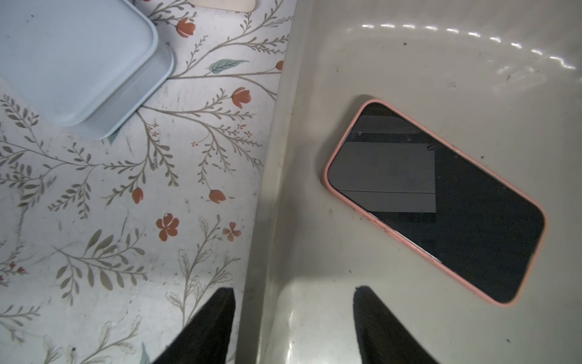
So how far away from us is the pink-cased phone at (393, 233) in this picture? Roughly is fine. Answer: 13 cm
Horizontal and vertical move so the jaws point at the pink-cased phone? Roughly is fine. Answer: 7 cm right, then 0 cm up
